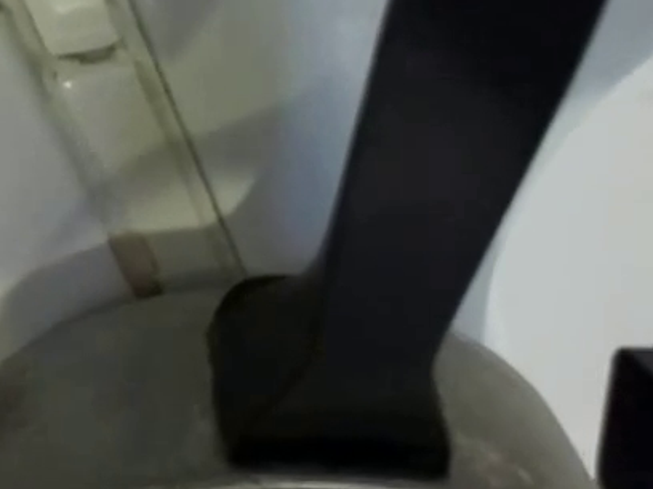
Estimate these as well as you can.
how far is point (360, 266) from the black handle seen at (480, 71) in real life
Answer: 0.031 m
Camera-to-black handle seen at (480, 71) range?
Answer: 0.130 m
Point (234, 51) is how far from point (151, 67)?
Answer: 0.013 m
What depth would a depth sensor at the camera report for point (16, 160)?
Answer: 0.194 m
How far is it from point (16, 160) over to point (109, 181)?
Answer: 0.017 m
Quick check: how far is point (133, 437) from point (288, 282)?
Answer: 0.034 m
Point (360, 266) or point (109, 181): which one is nearer the camera?
Answer: point (360, 266)
